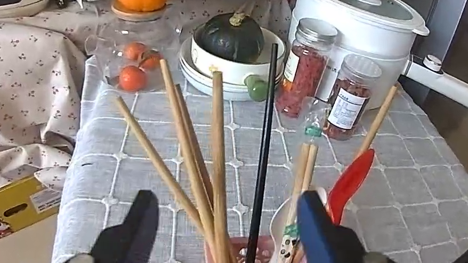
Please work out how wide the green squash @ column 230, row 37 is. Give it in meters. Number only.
0.105
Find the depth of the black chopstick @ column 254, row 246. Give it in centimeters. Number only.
21.5
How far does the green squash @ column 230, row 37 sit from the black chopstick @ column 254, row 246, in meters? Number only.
0.338
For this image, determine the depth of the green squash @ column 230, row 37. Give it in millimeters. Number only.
481
